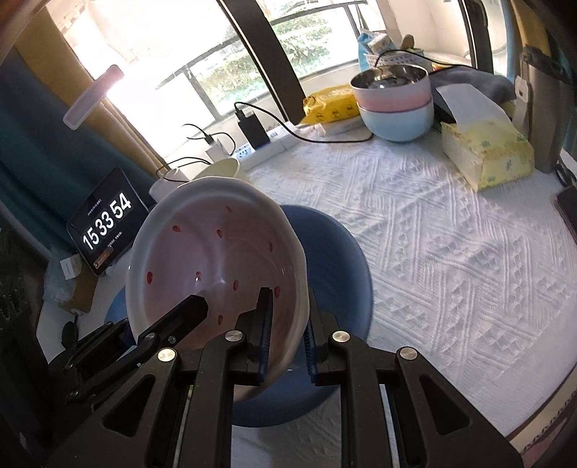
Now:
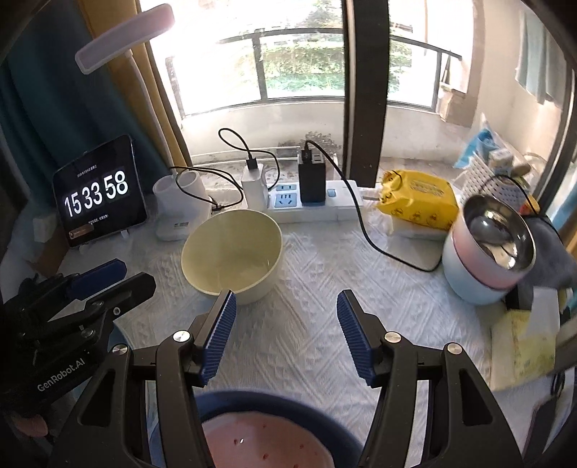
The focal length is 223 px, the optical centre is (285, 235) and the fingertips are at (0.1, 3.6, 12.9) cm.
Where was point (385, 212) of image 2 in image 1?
[313, 123]
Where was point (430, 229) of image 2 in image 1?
[354, 118]
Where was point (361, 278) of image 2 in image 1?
[312, 168]
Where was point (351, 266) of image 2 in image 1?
[302, 166]
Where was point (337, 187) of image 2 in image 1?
[277, 130]
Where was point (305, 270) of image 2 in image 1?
[270, 184]
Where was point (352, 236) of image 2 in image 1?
[298, 151]
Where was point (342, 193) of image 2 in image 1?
[281, 131]
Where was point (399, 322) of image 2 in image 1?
[352, 178]
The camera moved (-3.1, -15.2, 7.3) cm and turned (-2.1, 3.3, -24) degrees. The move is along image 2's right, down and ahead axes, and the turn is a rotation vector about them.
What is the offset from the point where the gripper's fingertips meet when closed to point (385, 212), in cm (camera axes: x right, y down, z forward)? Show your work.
Match in image 1: (313, 123)
Lens distortion: too large to triangulate
Depth ≈ 29.0 cm
Right of the camera ≈ 14.1 cm
Down from the camera ≈ -3.2 cm
Offset = (right, down, depth) - fingertips = (14.1, -3.2, 29.0) - (0.1, 3.6, 12.9) = (14.0, -6.8, 16.1) cm
Between the fingers? no
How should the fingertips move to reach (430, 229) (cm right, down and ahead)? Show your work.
Match in image 1: (354, 118)
Lens distortion: too large to triangulate
Depth ≈ 28.0 cm
Right of the camera ≈ 21.6 cm
Down from the camera ≈ -0.9 cm
Offset = (right, down, depth) - fingertips = (21.6, -0.9, 28.0) - (0.1, 3.6, 12.9) = (21.5, -4.5, 15.1) cm
Between the fingers? no
